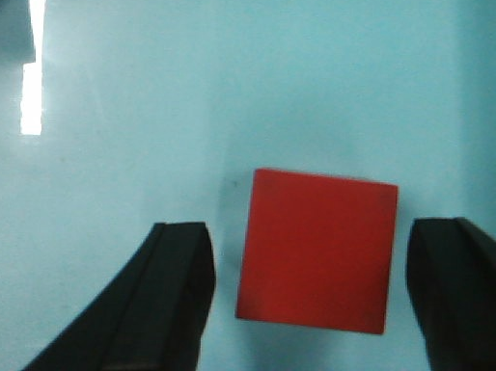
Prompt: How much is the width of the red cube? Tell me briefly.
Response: Measured across, the red cube comes to 38 mm.

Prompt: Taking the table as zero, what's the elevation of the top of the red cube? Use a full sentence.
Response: Measured up from the table, the highest point of the red cube is at 34 mm.

